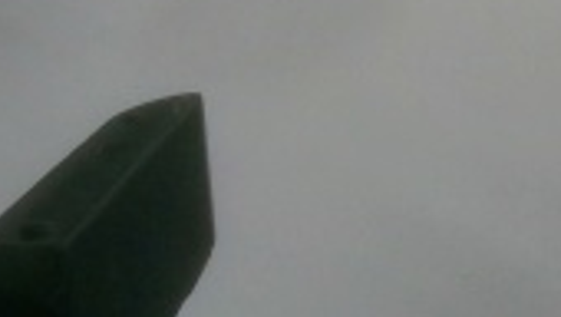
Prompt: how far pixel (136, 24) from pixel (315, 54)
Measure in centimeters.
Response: approximately 9.1 centimetres

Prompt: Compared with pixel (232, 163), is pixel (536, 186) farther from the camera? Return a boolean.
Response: false

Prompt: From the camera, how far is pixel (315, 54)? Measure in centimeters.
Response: approximately 28.7 centimetres

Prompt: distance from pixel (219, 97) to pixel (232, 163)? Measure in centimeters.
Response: approximately 3.6 centimetres

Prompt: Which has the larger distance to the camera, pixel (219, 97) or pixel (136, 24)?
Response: pixel (136, 24)

